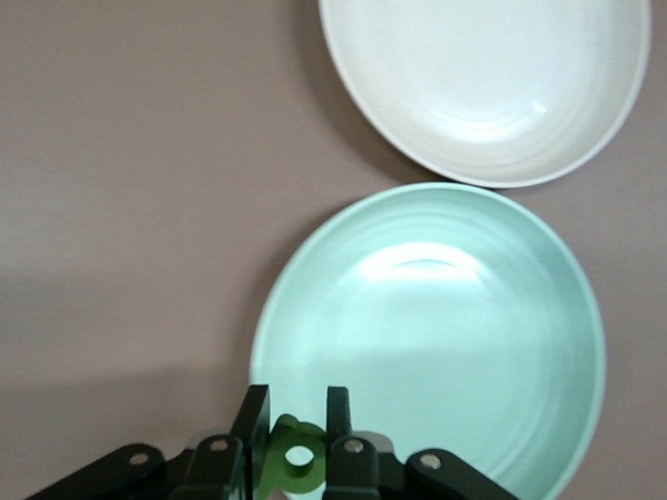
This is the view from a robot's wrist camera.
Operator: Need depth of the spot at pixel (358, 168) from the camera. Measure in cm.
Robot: About 25.5 centimeters
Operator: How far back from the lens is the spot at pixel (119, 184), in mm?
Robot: About 225 millimeters
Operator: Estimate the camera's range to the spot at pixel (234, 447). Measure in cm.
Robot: About 11.6 centimeters
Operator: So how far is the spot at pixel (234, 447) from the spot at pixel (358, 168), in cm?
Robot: About 17.4 centimeters
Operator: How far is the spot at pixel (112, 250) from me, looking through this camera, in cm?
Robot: About 22.4 centimeters
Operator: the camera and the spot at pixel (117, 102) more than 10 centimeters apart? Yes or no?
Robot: Yes
